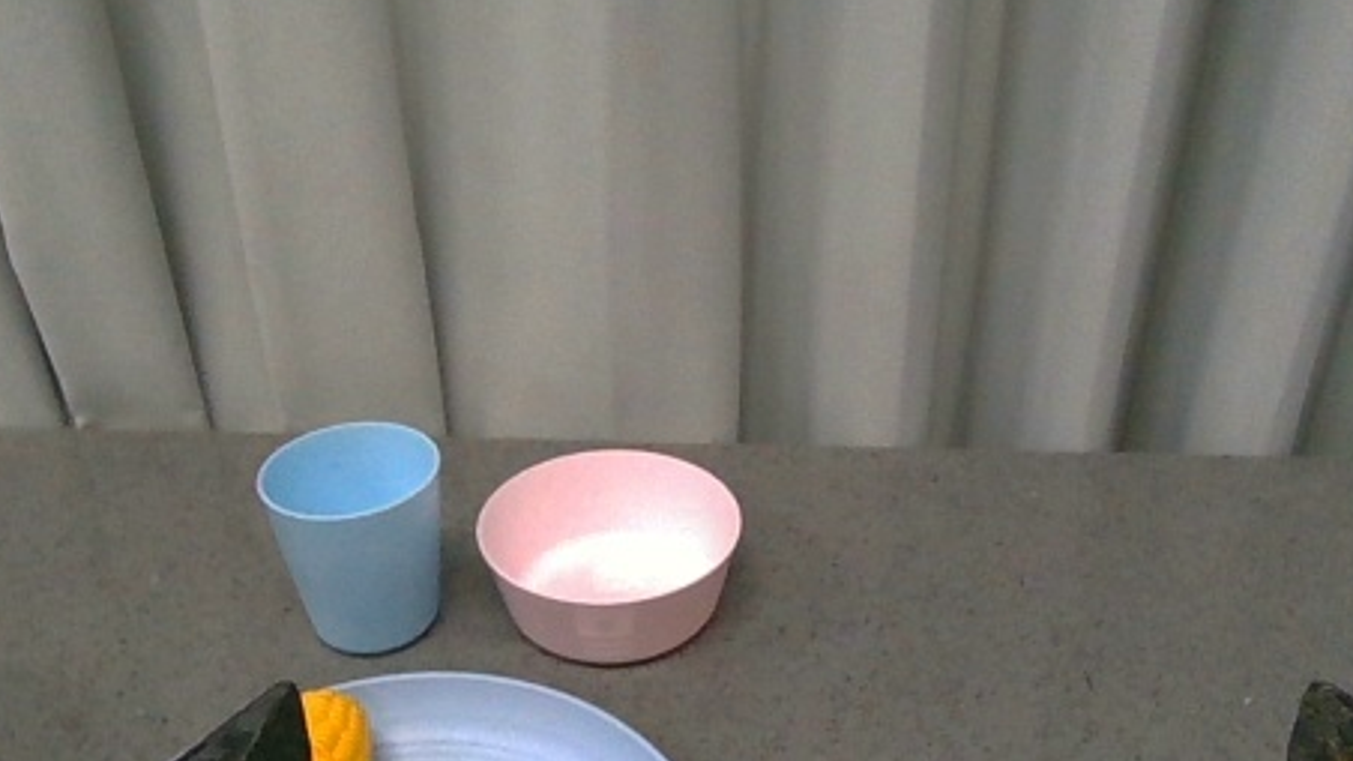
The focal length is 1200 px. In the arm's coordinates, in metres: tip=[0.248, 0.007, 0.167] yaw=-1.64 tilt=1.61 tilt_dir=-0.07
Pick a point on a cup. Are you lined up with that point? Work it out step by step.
Cup: at (387, 567)
Spot straight below the gripper: below the picture
Gap right in the picture ≈ -0.137 m
Gap up in the picture ≈ 0.344 m
Picture right, in the arm's axes = (cos(yaw), sin(yaw)) = (cos(-1.64), sin(-1.64)) = (-0.069, -0.998)
Picture up, in the arm's axes = (-sin(yaw), cos(yaw)) = (0.998, -0.069)
Move = gap right * picture right + gap up * picture up = -0.137 * (-0.069, -0.998) + 0.344 * (0.998, -0.069) = (0.353, 0.113) m
Target = tip + move = (0.248, 0.007) + (0.353, 0.113) = (0.601, 0.120) m
Length of the move = sqrt(0.353^2 + 0.113^2) = 0.371 m
Lined up (within 0.02 m)? 0.371 >= 0.02, so no
